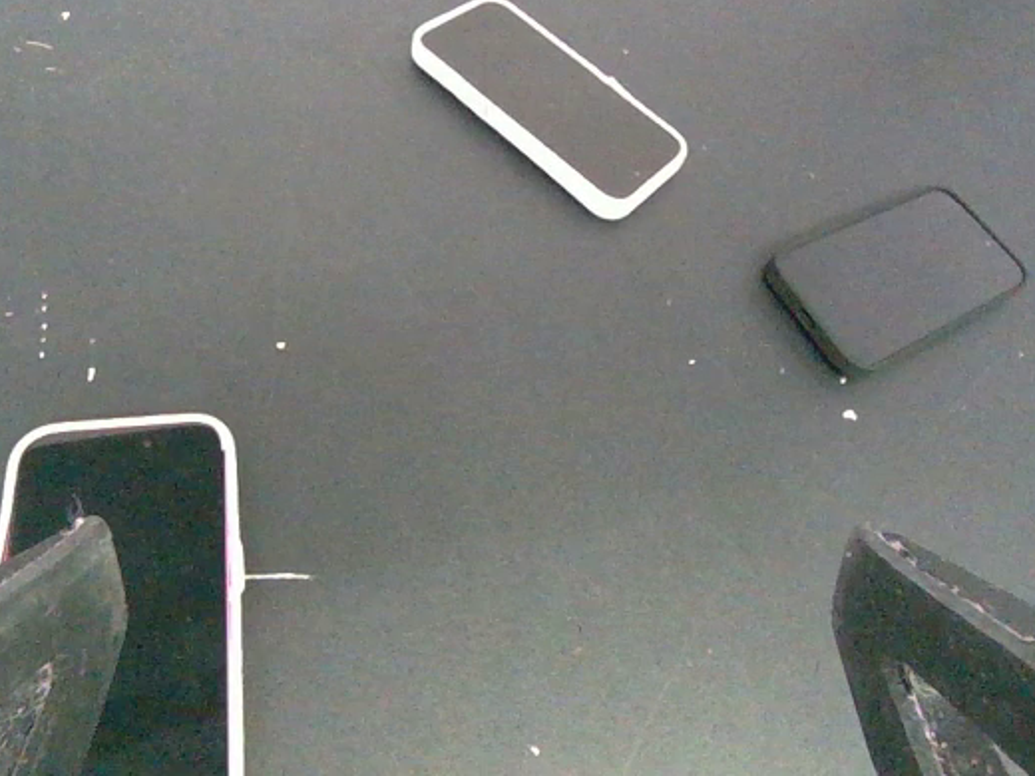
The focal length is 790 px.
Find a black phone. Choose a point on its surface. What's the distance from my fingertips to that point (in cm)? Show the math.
Where the fingertips would meet: at (479, 574), depth ≈ 9.6 cm
Black phone: at (906, 269), depth ≈ 41.5 cm
Forward = object depth - fingertip depth = 41.5 - 9.6 = 31.9 cm
Right of the fingertips ≈ 23.1 cm
Down from the fingertips ≈ -5.2 cm
Total distance = sqrt(forward^2 + right^2 + down^2) = sqrt(31.9^2 + 23.1^2 + (-5.2)^2) = 39.7 cm
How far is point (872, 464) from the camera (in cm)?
35.4
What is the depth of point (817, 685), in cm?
29.7
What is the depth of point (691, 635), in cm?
29.7
